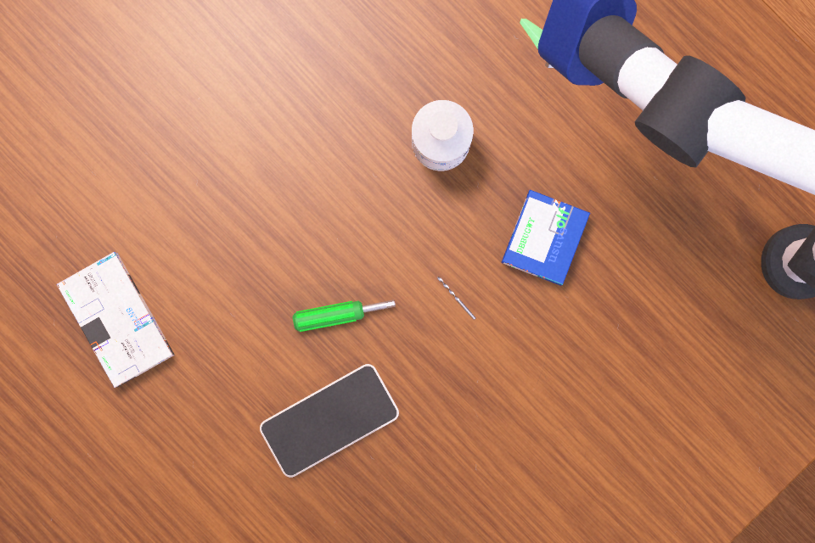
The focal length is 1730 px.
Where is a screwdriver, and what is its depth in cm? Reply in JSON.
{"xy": [334, 314], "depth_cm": 190.9}
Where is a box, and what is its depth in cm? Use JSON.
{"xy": [115, 319], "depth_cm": 190.6}
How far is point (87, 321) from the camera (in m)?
1.91
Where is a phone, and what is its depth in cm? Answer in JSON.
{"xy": [328, 420], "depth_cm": 191.8}
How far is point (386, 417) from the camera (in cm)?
191.8
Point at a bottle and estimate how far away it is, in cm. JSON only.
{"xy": [441, 135], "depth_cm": 179.1}
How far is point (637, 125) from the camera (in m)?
1.43
